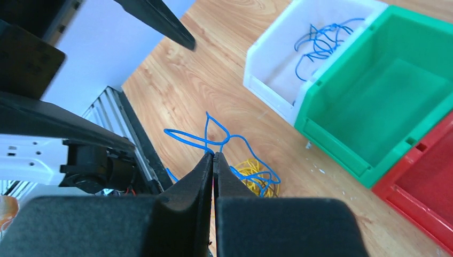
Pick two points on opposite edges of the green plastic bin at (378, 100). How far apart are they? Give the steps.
Real size ≈ 12.3 cm
Opposite edges: (346, 49), (429, 130)
Size in pixels = √((429 - 346)² + (130 - 49)²) = 116 px
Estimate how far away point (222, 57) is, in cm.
48.8
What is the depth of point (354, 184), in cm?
29.9
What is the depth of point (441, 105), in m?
0.218
